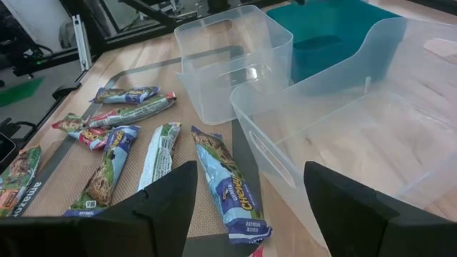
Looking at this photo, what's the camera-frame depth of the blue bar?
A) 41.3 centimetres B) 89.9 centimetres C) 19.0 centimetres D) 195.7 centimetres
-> C
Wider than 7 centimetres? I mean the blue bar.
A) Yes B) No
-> B
